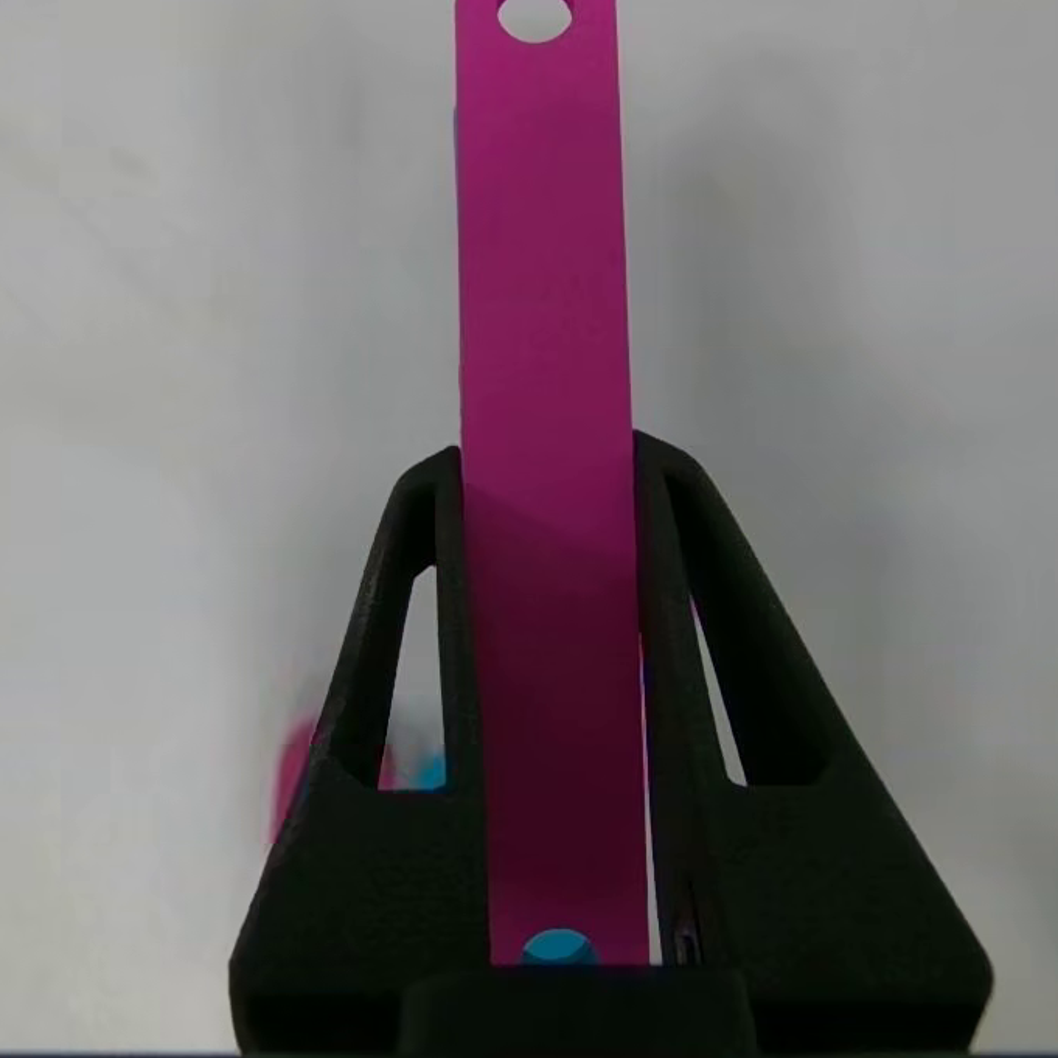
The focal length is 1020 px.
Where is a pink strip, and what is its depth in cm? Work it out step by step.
Pixel: (547, 354)
Edge pixels: (462, 460), (633, 453)
Apparent span = √((633 - 462)² + (460 - 453)²) = 171 px
Actual span ≈ 2.1 cm
Depth = focal length × actual span / apparent span = 1020 × 2.1 / 171 = 12.5 cm
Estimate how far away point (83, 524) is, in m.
0.174
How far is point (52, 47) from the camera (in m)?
0.183
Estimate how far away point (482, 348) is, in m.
0.124
